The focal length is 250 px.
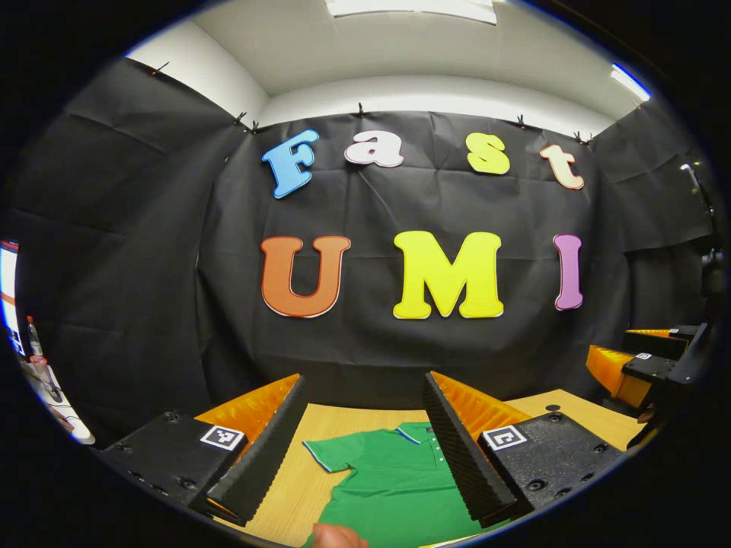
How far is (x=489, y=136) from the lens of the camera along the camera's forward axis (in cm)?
78.5

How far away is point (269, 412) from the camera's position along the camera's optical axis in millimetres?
94

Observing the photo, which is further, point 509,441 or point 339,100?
point 339,100

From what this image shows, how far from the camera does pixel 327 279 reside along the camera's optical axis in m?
0.73

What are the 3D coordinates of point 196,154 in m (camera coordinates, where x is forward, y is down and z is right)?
(0.670, -0.535, -0.663)

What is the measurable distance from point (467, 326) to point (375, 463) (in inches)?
18.51

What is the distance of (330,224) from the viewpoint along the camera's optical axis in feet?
2.56

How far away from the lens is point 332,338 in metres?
0.68

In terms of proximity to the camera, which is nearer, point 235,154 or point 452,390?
point 452,390

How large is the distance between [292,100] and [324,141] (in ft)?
2.08

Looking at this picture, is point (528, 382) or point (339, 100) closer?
point (528, 382)

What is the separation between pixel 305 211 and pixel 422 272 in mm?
461

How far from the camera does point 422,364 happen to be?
2.059 feet

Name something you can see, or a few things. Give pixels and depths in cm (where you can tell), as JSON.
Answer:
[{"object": "wooden table", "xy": [340, 427], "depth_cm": 50.5}, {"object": "green shirt", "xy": [385, 488]}, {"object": "black back wall", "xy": [416, 213], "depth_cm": 74.2}]

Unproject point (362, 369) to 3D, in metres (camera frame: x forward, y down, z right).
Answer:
(0.651, 0.311, -0.010)

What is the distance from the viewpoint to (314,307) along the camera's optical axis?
2.338 feet

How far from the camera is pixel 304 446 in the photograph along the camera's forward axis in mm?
397

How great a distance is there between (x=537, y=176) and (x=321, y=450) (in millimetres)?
1205
